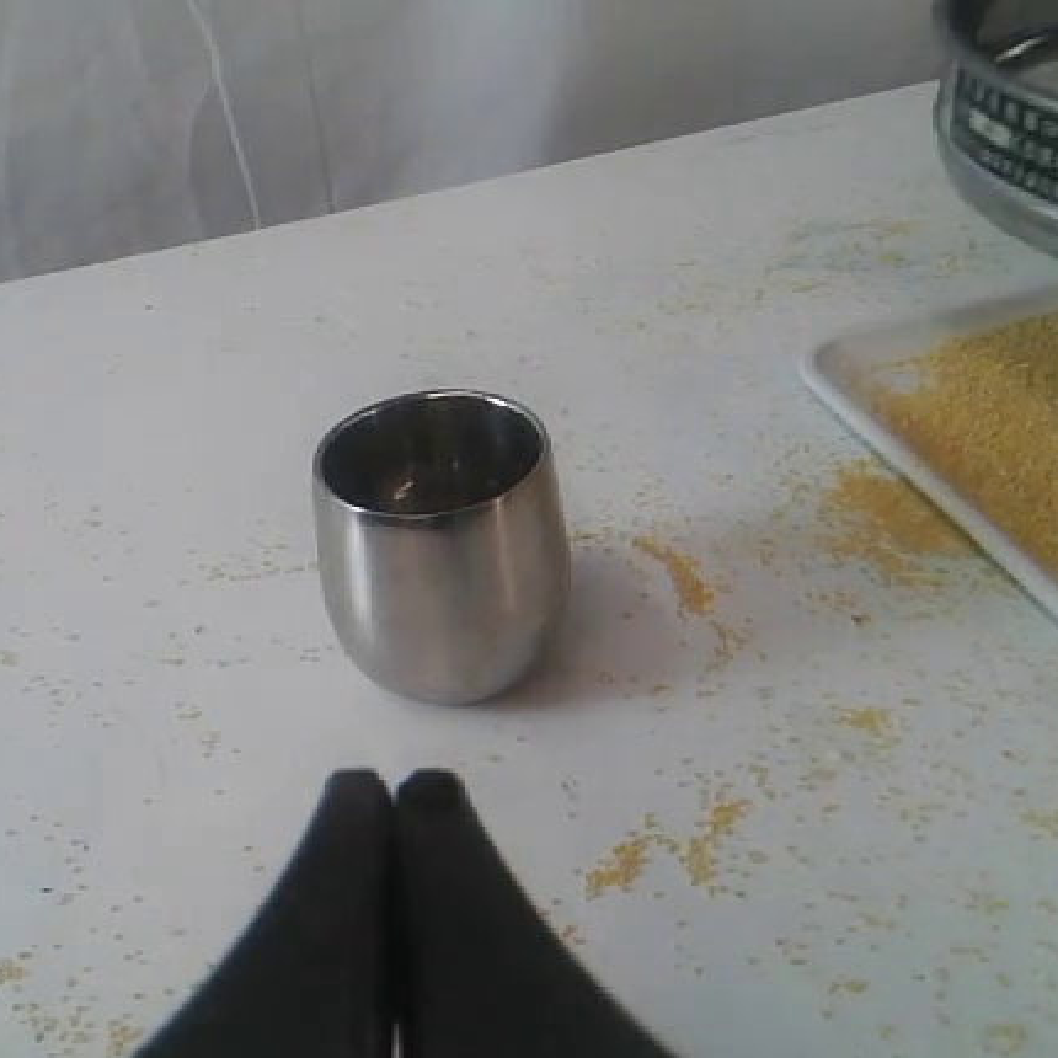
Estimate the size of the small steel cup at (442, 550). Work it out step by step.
Real span ≈ 9.2 cm
Opposite edges: (413, 394), (471, 703)
Span in the image = sqrt((471 - 413)^2 + (703 - 394)^2) = 314 px
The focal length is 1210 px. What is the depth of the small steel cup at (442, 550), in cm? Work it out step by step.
Depth = focal length * real span / span in the image = 1210 * 9.2 / 314 = 35.5 cm
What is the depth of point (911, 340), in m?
0.494
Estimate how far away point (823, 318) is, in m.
0.520
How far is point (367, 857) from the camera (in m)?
0.096
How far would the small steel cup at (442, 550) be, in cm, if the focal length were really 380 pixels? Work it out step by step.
Depth = focal length * real span / span in the image = 380 * 9.2 / 314 = 11.1 cm
